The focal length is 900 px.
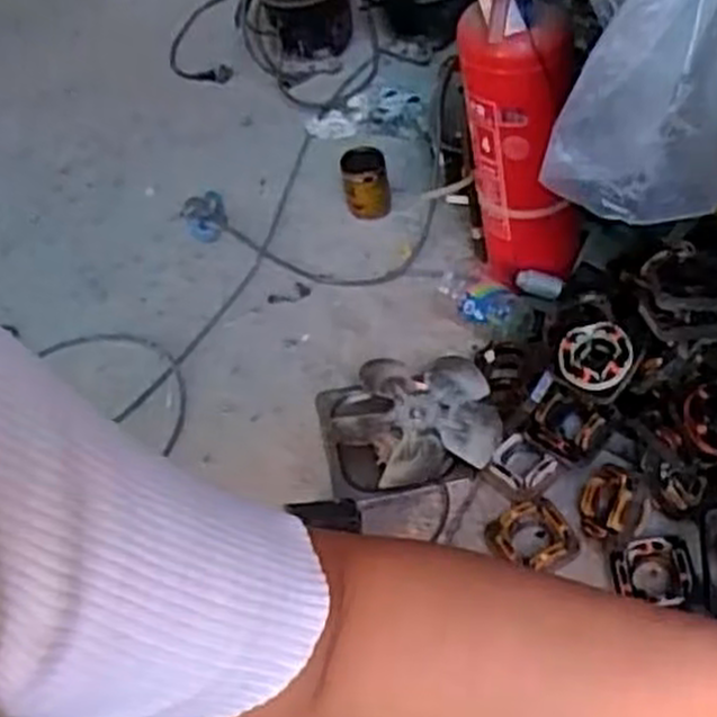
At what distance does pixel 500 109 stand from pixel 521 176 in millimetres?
92

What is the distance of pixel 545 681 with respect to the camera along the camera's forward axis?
0.305m

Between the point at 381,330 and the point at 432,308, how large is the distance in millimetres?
75

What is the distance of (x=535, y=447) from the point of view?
997 mm

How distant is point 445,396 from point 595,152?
45.0 cm

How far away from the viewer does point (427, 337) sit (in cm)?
118.6

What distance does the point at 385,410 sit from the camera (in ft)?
3.357

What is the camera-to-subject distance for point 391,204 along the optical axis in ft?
4.472

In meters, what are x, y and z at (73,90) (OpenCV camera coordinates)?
(-0.506, -0.490, 1.777)

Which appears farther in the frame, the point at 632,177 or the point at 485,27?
the point at 485,27

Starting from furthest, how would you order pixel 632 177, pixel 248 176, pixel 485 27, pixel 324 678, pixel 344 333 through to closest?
pixel 248 176 → pixel 344 333 → pixel 485 27 → pixel 632 177 → pixel 324 678

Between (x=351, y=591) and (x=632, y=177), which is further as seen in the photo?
(x=632, y=177)

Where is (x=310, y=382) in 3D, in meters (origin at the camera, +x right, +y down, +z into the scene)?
(-0.055, 0.030, 1.160)

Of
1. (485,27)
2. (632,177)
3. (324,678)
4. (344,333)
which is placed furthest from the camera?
(344,333)

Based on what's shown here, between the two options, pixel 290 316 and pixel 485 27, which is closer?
pixel 485 27

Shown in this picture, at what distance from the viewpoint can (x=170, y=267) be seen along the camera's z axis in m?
1.380

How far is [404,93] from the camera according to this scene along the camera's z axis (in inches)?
60.75

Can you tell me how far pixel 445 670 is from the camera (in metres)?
0.320

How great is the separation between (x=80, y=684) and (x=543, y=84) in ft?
2.669

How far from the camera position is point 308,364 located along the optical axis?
1.174 m

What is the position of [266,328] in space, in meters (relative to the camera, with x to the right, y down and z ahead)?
(-0.116, -0.040, 1.241)

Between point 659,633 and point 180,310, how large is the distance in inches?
42.32

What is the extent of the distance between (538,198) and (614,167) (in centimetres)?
45.1
